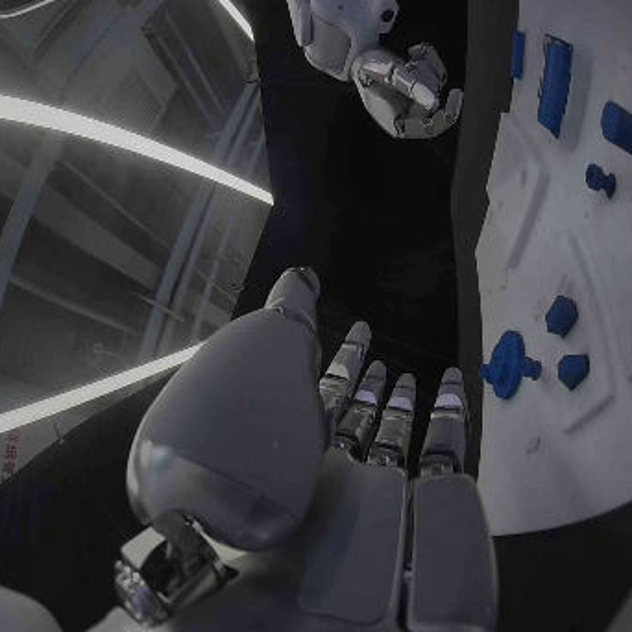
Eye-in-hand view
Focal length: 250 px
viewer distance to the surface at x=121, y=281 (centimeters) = 209
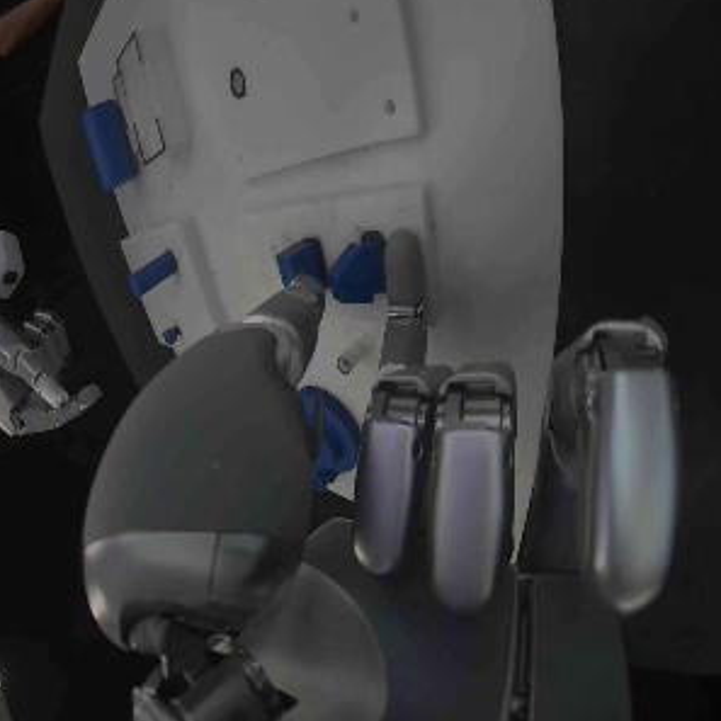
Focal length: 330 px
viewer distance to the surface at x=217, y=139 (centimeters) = 17
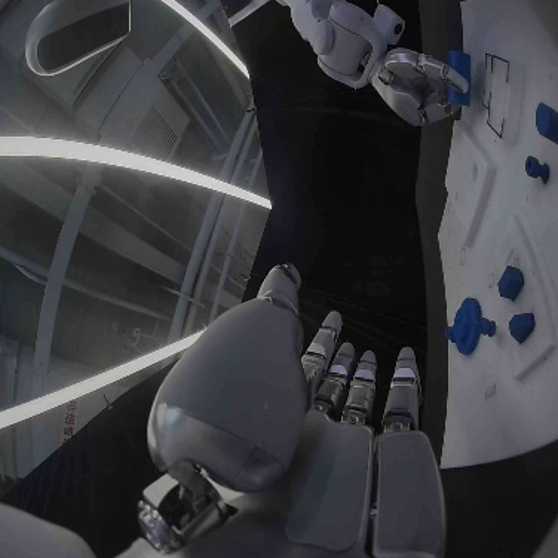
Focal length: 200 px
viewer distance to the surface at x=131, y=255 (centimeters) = 208
